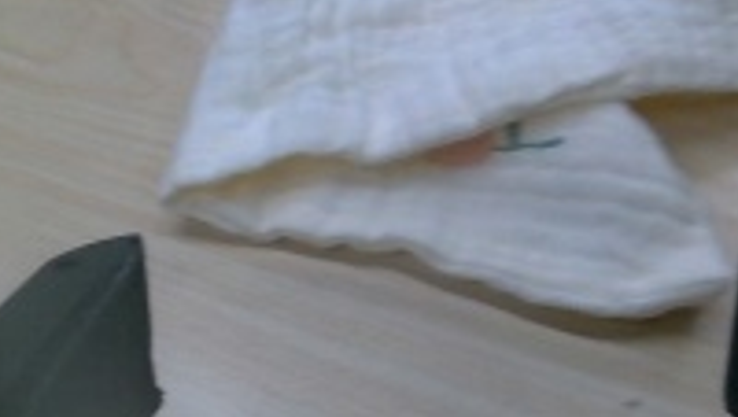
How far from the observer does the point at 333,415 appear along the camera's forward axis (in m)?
0.137

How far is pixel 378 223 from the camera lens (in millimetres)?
156

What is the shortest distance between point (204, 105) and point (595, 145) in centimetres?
7.9

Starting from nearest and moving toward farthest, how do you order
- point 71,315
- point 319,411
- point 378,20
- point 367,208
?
1. point 71,315
2. point 319,411
3. point 367,208
4. point 378,20

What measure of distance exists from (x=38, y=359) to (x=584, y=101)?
0.391 ft

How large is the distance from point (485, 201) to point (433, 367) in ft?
0.116

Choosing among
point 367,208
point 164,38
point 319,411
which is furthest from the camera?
point 164,38

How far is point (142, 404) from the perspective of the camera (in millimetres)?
95

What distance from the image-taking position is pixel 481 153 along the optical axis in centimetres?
16.1

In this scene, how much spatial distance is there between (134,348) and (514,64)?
0.334ft

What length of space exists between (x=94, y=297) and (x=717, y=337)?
109 mm

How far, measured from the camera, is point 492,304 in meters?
0.150

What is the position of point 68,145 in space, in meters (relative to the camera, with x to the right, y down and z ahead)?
(-0.069, -0.014, 0.184)

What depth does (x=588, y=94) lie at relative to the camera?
6.22 inches

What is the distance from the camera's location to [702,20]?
6.57 inches

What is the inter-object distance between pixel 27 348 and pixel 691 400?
108mm

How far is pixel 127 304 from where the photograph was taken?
89mm

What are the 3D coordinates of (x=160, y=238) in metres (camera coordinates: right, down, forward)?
(-0.043, 0.006, 0.165)

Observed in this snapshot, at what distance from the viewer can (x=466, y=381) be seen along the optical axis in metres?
0.139

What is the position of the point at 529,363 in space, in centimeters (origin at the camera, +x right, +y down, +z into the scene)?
(2.8, 2.7, 14.1)

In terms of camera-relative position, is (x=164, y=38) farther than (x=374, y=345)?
Yes

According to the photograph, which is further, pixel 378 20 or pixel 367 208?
pixel 378 20
